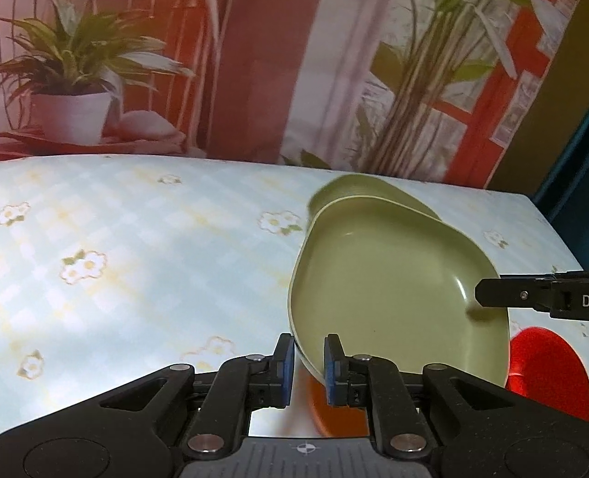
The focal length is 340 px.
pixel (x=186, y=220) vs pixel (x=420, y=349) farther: pixel (x=186, y=220)
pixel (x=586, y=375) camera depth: 21.0 cm
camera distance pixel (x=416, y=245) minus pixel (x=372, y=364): 13.1 cm
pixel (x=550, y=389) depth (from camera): 23.8 cm
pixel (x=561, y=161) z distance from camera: 60.6 cm
